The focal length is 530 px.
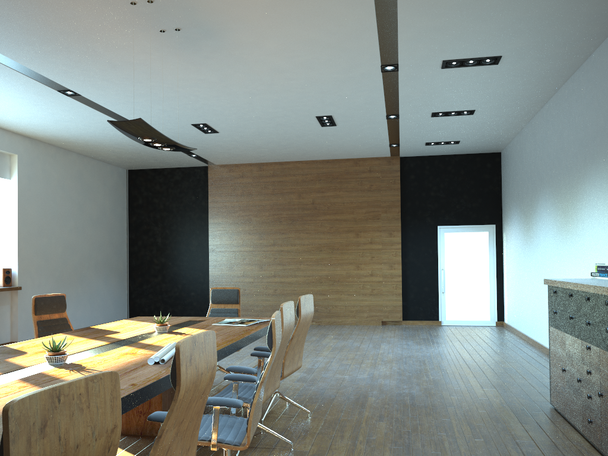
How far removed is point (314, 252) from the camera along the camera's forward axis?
11.8m

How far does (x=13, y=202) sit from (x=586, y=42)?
351 inches

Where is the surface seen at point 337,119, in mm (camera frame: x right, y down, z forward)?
(539, -2143, 8458)

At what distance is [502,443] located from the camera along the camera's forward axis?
4.09 metres

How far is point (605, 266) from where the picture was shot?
478cm

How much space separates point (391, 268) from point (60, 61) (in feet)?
25.3

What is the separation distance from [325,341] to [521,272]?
12.3 feet

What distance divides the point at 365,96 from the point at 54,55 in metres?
3.91

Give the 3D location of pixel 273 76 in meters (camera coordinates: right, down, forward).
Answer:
(-0.38, -2.17, 6.47)

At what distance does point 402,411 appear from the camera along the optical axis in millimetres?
4991

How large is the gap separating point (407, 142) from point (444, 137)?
0.71m

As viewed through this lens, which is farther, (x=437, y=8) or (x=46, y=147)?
(x=46, y=147)

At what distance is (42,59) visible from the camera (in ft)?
19.2

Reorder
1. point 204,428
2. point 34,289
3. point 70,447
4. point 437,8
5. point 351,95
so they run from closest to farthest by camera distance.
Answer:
point 70,447, point 204,428, point 437,8, point 351,95, point 34,289

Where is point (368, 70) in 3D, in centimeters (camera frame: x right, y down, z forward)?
(77, -218, 631)

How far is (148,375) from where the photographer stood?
2980 millimetres

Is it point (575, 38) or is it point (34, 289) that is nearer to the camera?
point (575, 38)

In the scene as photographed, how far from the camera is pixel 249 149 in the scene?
10.7 m

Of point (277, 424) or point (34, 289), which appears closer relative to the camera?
point (277, 424)

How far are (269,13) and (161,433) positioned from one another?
402 centimetres

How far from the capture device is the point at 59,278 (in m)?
10.2

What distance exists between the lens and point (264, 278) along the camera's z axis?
39.5 ft

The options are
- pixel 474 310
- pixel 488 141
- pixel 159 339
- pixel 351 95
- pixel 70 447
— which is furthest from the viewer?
pixel 474 310
